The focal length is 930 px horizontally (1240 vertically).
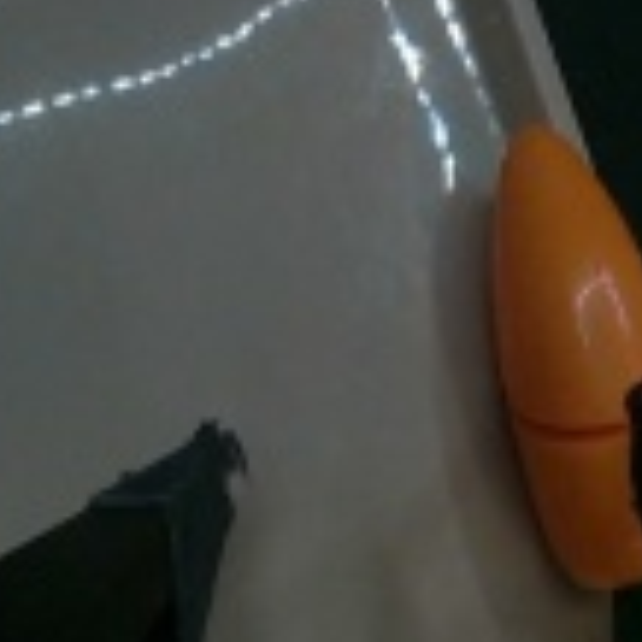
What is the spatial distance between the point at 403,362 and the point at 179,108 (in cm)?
5.8

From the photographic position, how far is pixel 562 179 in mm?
174

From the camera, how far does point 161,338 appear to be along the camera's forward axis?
0.573 ft

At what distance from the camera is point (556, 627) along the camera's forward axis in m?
0.189

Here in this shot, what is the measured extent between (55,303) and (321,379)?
5.0cm

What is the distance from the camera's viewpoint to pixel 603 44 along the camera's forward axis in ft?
0.696

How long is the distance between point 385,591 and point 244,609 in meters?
0.028

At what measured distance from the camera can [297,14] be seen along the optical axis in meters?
0.190

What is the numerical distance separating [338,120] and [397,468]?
0.054 metres

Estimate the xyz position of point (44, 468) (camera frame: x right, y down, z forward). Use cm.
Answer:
(-4.9, 2.0, 16.7)

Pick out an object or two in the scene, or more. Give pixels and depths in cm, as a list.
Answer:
- salmon-pink tray (138, 203): 17.7 cm
- carrot (591, 338): 16.7 cm

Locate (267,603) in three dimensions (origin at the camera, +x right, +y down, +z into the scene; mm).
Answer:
(-10, 40, 175)

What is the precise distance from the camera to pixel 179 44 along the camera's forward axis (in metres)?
0.183

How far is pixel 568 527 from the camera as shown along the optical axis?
0.176 m

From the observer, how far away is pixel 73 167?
17.5cm
